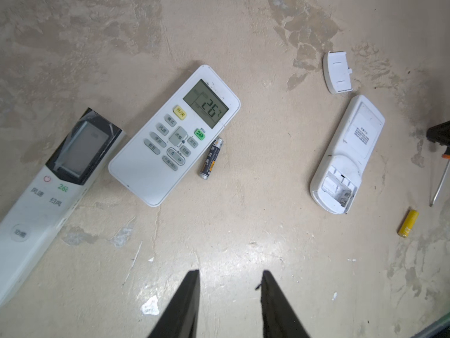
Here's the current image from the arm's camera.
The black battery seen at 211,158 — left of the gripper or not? Yes.
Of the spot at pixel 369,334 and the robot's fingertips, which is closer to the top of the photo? The robot's fingertips.
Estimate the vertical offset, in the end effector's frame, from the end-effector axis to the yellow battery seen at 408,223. 0.107 metres down.
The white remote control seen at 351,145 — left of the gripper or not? No.
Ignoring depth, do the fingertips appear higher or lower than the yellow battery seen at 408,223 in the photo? Lower.
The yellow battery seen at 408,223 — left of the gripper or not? No.
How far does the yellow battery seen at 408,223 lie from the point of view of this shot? 0.288 metres.
